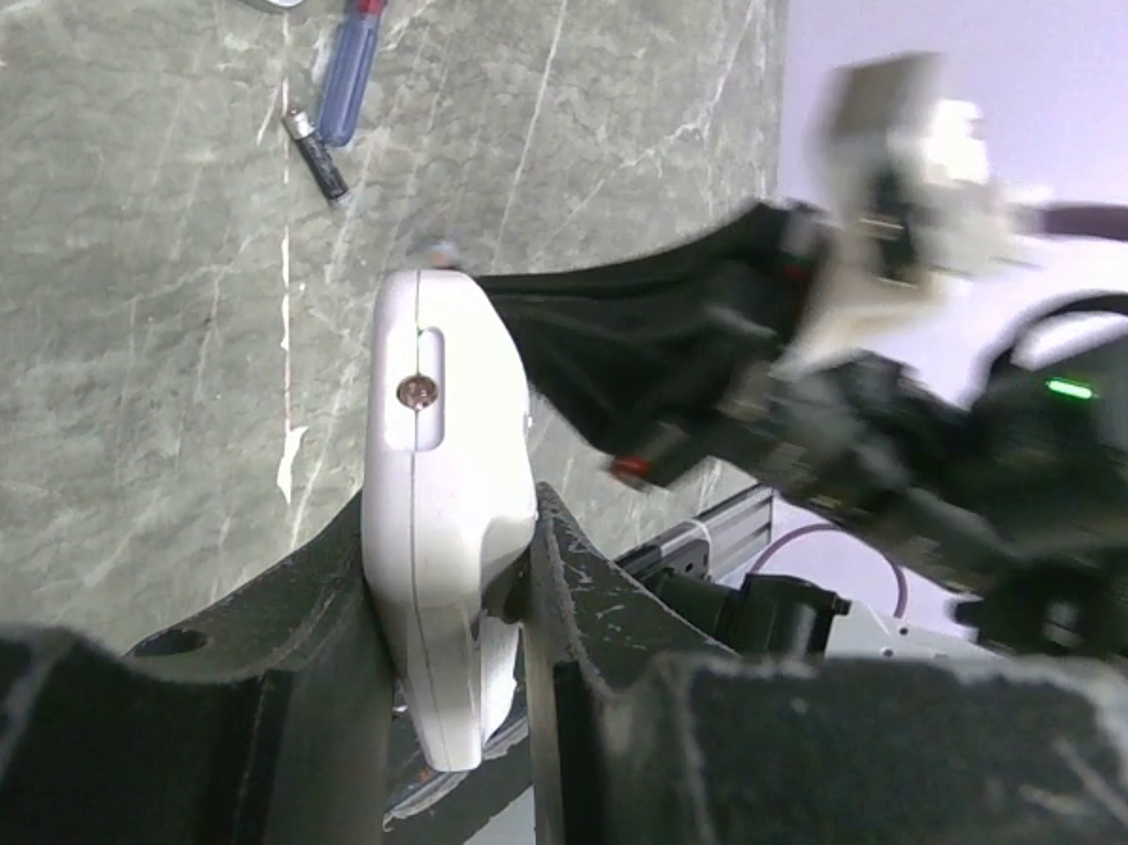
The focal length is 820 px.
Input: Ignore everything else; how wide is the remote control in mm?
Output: 22 mm.
